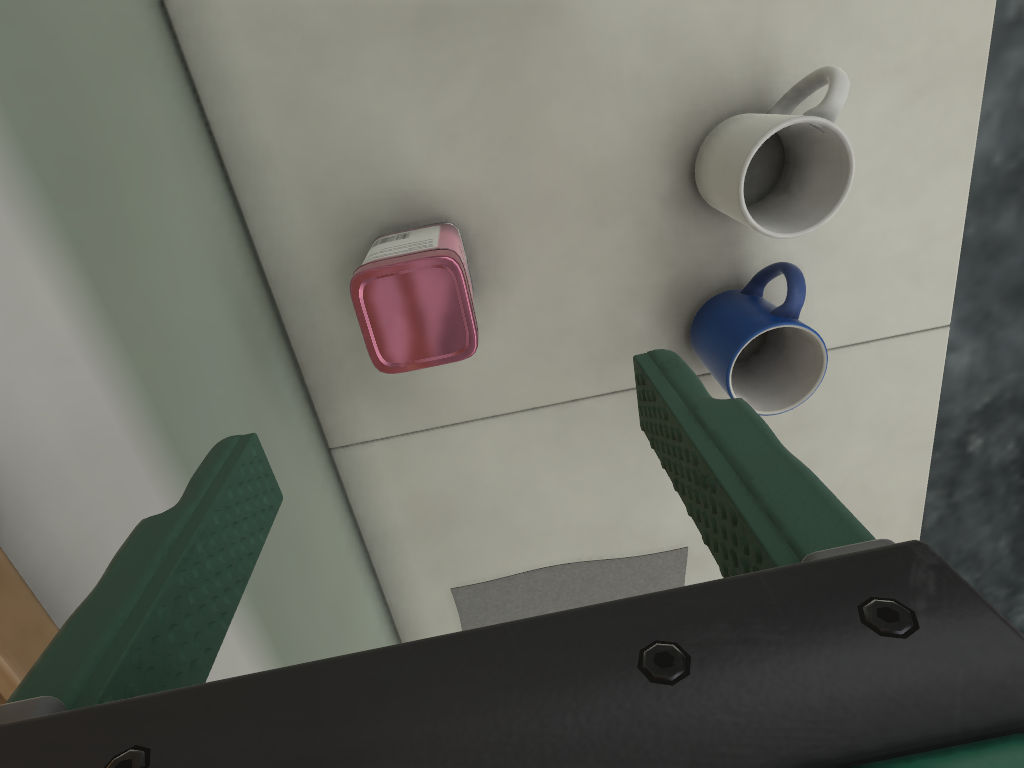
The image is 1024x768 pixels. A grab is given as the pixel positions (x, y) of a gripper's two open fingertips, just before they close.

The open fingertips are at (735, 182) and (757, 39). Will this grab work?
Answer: No

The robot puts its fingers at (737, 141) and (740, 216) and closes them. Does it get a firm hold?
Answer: No

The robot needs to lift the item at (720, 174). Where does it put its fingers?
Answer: [[717, 219], [761, 105]]

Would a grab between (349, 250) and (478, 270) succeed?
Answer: Yes

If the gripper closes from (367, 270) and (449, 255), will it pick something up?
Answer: No

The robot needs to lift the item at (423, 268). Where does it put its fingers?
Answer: [[344, 274], [471, 251]]

